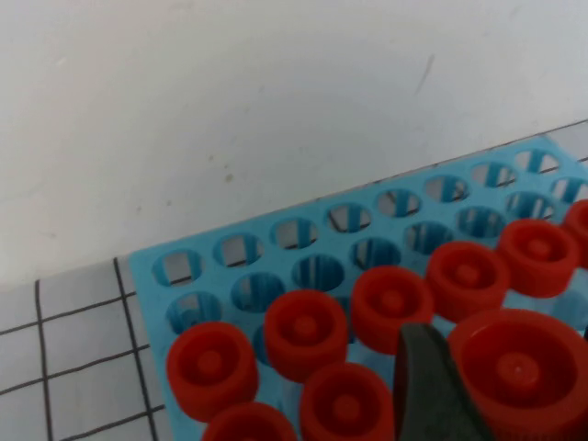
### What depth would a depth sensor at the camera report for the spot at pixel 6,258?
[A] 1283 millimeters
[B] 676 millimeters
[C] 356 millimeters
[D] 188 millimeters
C

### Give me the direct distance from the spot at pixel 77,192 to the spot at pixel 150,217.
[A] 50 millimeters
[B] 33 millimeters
A

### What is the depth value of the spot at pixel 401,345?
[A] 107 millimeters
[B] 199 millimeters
A

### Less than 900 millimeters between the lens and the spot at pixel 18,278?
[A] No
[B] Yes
B

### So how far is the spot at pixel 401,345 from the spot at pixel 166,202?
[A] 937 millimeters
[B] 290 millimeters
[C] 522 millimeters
B

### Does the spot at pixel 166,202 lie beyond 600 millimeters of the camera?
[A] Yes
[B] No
B

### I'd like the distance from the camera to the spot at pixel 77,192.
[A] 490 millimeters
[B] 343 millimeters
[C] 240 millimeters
B

